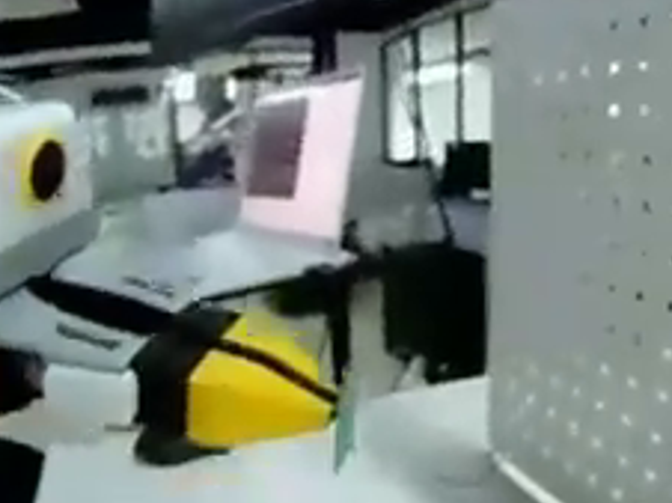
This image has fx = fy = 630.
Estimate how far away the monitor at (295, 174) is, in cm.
93.0
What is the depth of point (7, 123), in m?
0.18
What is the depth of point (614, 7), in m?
0.32
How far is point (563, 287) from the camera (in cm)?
40.6
